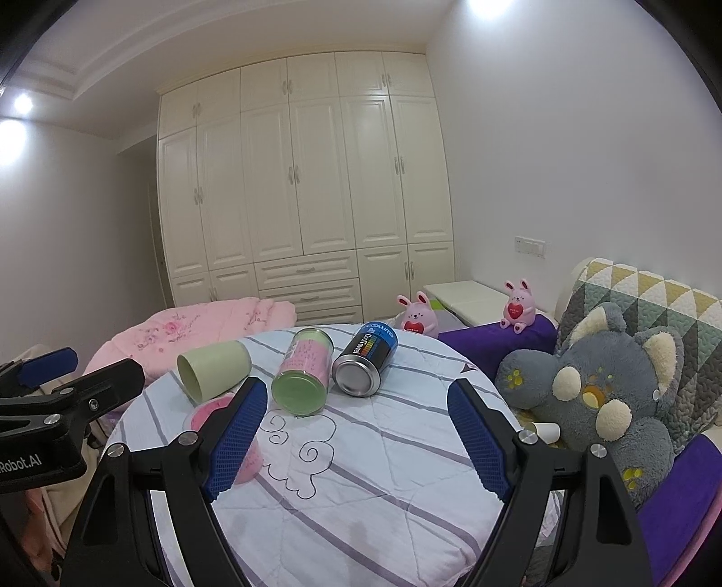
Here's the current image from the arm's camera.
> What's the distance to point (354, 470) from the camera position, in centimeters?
Approximately 22.6 cm.
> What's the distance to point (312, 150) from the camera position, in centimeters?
Approximately 181.2 cm.
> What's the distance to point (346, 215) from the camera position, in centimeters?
Approximately 198.0 cm.
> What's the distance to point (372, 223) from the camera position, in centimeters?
Approximately 201.4 cm.
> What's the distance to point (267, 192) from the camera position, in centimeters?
Approximately 187.0 cm.
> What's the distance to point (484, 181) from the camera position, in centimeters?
Approximately 146.2 cm.
